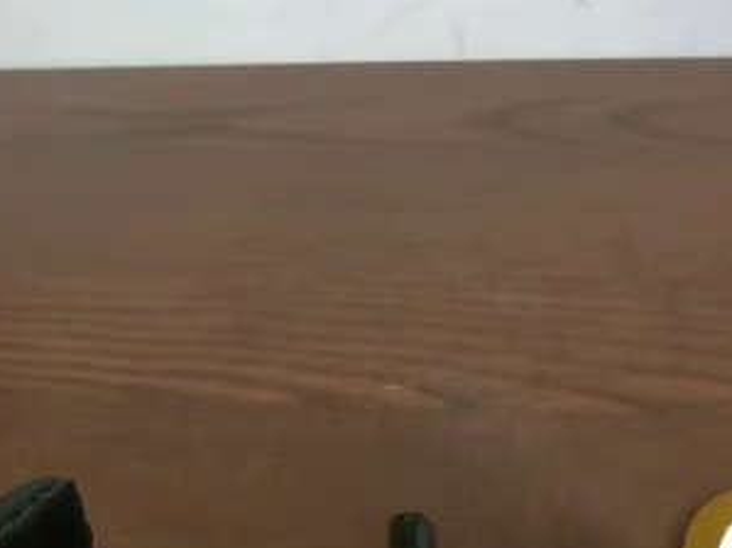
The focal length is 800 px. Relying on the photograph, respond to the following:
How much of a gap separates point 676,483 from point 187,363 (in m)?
0.210

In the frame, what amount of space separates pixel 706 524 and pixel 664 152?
272 mm

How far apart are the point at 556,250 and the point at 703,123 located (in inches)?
6.58

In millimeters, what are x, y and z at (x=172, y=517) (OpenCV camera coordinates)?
(-68, 87, 295)

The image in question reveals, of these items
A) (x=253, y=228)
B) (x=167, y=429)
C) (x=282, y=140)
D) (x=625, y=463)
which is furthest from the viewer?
(x=282, y=140)

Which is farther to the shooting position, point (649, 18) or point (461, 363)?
point (649, 18)

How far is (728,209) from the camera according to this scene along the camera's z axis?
1.323ft

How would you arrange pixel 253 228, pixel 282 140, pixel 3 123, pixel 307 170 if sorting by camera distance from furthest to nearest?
pixel 3 123
pixel 282 140
pixel 307 170
pixel 253 228

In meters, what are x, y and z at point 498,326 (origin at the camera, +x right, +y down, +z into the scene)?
(0.060, 0.023, 0.354)

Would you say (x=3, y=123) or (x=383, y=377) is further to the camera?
(x=3, y=123)

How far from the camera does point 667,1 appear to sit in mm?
533

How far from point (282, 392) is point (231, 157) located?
8.64 inches

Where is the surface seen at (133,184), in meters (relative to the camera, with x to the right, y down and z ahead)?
(-0.140, -0.055, 0.500)

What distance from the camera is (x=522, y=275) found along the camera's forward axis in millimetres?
381

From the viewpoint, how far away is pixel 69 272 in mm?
430

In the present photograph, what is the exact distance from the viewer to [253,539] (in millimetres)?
282

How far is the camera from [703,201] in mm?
412

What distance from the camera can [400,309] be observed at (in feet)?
1.222

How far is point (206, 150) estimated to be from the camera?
0.526 meters

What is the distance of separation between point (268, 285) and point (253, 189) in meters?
0.098

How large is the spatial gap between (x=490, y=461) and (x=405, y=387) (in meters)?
0.052

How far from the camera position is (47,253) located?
446 millimetres

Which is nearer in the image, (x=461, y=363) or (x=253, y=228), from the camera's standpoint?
(x=461, y=363)
